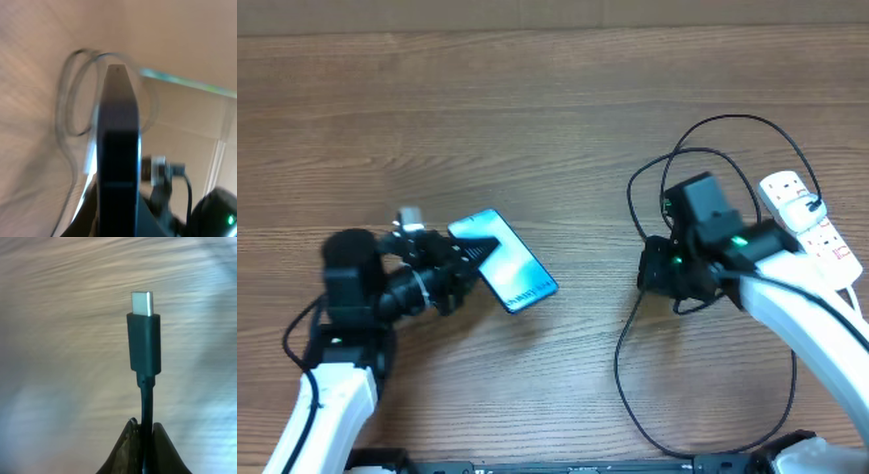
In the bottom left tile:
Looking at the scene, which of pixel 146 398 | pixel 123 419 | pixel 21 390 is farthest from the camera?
pixel 21 390

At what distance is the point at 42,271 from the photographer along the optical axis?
0.778 feet

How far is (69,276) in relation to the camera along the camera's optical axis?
221 millimetres

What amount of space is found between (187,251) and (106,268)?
0.243 ft

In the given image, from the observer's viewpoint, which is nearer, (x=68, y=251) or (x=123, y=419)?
(x=68, y=251)

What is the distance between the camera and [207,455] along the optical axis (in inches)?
7.64

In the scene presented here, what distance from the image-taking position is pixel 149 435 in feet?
0.263

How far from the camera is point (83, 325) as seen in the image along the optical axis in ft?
0.750

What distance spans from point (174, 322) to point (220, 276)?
1.97 inches

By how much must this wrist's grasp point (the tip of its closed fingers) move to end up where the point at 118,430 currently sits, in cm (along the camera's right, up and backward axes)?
(-1.3, -5.0, -15.0)

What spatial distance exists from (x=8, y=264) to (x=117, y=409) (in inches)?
8.10

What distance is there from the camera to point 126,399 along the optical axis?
8.90 inches

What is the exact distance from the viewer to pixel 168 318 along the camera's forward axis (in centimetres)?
17.8

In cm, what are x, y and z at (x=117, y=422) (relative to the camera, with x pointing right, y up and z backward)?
(0.0, -7.5, -24.1)

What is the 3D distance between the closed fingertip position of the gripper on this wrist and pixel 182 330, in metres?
0.106

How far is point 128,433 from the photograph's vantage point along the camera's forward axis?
0.079m

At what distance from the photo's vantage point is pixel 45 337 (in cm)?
26.3

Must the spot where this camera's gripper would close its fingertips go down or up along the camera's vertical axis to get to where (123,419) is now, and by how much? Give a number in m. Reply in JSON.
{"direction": "down", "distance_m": 0.035}

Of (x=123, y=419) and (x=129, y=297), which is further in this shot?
(x=123, y=419)

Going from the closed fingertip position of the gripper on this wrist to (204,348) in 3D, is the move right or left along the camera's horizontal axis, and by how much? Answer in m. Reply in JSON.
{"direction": "right", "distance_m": 0.057}

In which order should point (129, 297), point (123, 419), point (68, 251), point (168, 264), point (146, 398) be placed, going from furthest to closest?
point (123, 419), point (68, 251), point (129, 297), point (168, 264), point (146, 398)

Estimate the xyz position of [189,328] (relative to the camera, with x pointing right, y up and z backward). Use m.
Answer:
(0.059, 0.023, -0.171)

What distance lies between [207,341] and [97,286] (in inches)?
4.48

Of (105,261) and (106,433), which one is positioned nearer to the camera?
(105,261)

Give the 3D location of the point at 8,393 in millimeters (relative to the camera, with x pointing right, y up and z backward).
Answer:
(-157, -55, -336)

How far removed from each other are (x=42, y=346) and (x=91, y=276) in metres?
0.111

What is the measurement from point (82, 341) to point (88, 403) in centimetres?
7.4
